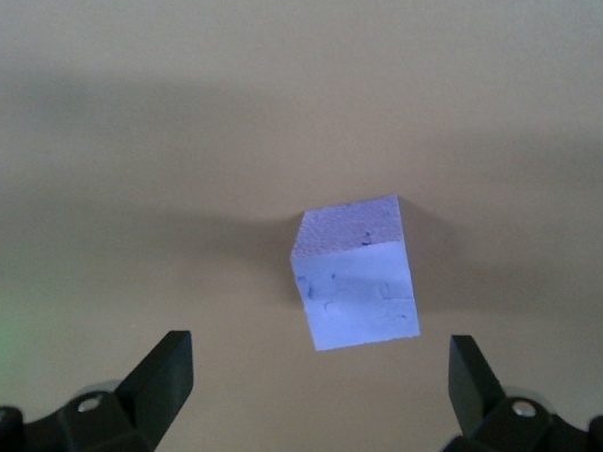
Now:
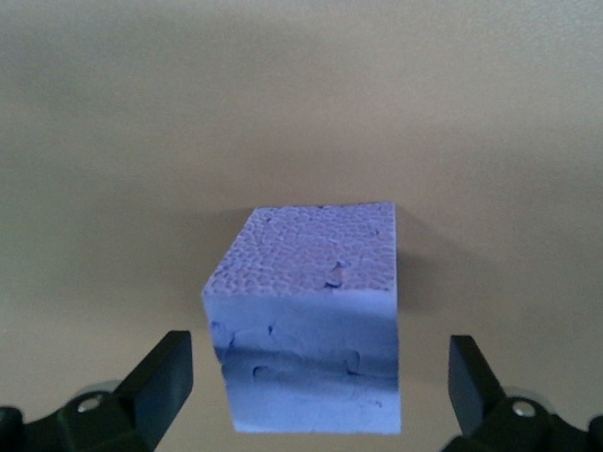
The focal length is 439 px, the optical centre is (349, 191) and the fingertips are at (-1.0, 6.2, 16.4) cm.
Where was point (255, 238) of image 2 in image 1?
[312, 228]
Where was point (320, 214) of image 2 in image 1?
[349, 208]
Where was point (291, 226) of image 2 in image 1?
[333, 218]
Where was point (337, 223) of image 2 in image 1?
[361, 211]
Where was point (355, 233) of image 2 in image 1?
[374, 215]
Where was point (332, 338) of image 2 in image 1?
[370, 276]
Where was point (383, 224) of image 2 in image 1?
[391, 208]
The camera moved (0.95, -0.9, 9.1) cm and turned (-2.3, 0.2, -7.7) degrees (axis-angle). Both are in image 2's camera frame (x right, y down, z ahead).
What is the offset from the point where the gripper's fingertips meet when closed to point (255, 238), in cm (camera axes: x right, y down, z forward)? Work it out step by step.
Same point in image 1: (312, 228)
Lens distortion: small
Without the rotation = (312, 228) rotated by (2.3, -0.2, 7.7) degrees = (307, 205)
Shift in x = 307 - 255 = 52 px
Pixels from centre = 307 - 349 = -42 px
Depth = (focal length * move right - pixels from centre * move ahead) / shift = (439 * 0.95 - (-42) * 9.1) / 52 = (417.05 - (-382.2)) / 52 = 799.25 / 52 = 15.4 cm
Right of the camera = (x - centre x) * depth / focal length = (255 - 349) * 15.4 / 439 = -3.3 cm
Down from the camera = (y - centre y) * depth / focal length = (238 - 191) * 15.4 / 439 = 1.6 cm
From the fingertips = (right, down, depth) - fingertips = (-3.3, 1.6, 15.4) - (-1.0, 6.2, 16.4) = (-2.3, -4.6, -1.0) cm
Between the fingers? no
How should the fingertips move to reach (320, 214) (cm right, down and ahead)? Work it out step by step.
Same point in image 1: (349, 208)
Lens distortion: small
Without the rotation = (349, 208) rotated by (2.3, -0.2, 7.7) degrees = (346, 190)
Shift in x = 346 - 320 = 26 px
Pixels from centre = 346 - 349 = -3 px
Depth = (focal length * move right - pixels from centre * move ahead) / shift = (439 * 0.95 - (-3) * 9.1) / 26 = (417.05 - (-27.3)) / 26 = 444.35 / 26 = 17.1 cm
Right of the camera = (x - centre x) * depth / focal length = (320 - 349) * 17.1 / 439 = -1.1 cm
Down from the camera = (y - centre y) * depth / focal length = (214 - 191) * 17.1 / 439 = 0.9 cm
From the fingertips = (right, down, depth) - fingertips = (-1.1, 0.9, 17.1) - (-1.0, 6.2, 16.4) = (-0.1, -5.3, 0.7) cm
Between the fingers? no
